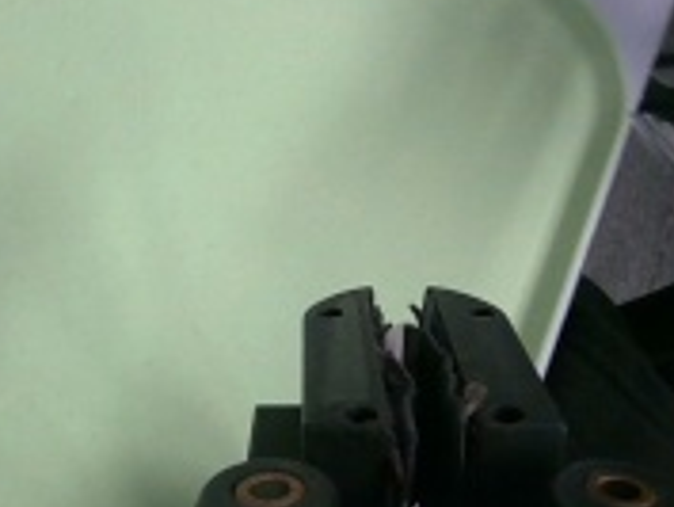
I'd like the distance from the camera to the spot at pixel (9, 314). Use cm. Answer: 18.9
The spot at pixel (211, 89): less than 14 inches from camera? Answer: Yes.
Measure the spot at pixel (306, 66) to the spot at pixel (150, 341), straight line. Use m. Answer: 0.098
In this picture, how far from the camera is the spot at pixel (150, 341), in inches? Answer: 8.1
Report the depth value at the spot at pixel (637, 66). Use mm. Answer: 356
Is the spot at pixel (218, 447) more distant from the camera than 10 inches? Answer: No.
